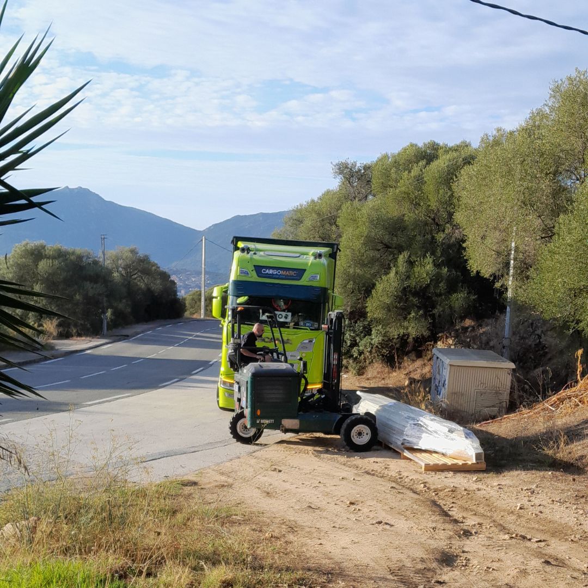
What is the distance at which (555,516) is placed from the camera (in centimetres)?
707

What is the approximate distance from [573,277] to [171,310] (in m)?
55.7

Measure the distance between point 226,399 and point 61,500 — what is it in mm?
7335

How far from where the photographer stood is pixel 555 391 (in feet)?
56.7

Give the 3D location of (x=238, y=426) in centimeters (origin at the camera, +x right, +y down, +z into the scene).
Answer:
(-91, 218, 1076)

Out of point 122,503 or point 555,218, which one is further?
point 555,218

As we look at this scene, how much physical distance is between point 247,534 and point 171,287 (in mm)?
61068

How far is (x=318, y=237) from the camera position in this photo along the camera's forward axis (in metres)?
32.4

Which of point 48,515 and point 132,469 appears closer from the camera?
point 48,515

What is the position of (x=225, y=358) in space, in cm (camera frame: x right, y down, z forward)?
(-137, 129, 1302)

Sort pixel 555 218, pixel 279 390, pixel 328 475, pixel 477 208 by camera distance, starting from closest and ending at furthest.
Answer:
pixel 328 475 < pixel 279 390 < pixel 555 218 < pixel 477 208

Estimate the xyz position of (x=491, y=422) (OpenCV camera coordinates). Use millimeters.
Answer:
(3837, 2503, 12703)

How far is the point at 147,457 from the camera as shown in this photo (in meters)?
9.65

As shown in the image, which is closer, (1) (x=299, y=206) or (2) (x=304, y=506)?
(2) (x=304, y=506)

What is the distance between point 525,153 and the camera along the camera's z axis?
15.6 m

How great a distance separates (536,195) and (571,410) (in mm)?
5629

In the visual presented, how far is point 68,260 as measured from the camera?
148 ft

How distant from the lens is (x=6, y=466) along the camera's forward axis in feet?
26.1

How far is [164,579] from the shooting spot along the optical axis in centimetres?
461

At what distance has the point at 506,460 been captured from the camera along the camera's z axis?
962cm

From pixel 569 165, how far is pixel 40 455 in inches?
505

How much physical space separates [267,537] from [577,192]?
1135 cm

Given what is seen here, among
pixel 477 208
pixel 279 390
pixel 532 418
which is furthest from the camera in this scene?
pixel 477 208
